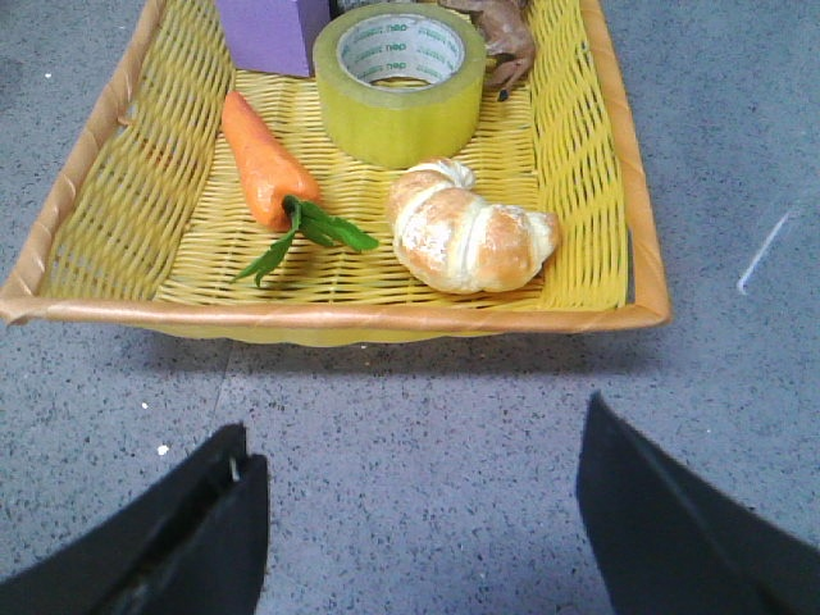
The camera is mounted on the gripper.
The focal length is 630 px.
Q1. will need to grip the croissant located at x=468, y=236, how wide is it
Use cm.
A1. 5 centimetres.

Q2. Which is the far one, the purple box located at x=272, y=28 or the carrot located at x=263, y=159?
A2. The purple box.

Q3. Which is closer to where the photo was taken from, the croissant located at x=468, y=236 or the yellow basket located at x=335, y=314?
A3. The yellow basket.

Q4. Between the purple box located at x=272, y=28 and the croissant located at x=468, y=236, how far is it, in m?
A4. 0.23 metres.

